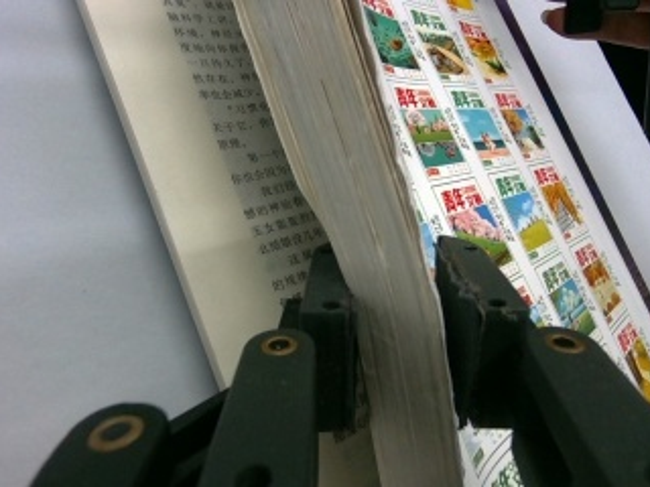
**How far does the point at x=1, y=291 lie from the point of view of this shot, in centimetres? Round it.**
I'd estimate 10 cm.

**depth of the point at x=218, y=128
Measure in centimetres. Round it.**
I'd estimate 14 cm.

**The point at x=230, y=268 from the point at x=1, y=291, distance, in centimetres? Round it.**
About 5 cm, straight-line.

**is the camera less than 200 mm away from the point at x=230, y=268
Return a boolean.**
true

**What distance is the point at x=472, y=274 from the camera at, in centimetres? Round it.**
9 cm or so.

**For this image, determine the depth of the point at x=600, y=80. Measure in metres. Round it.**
Its depth is about 0.42 m.

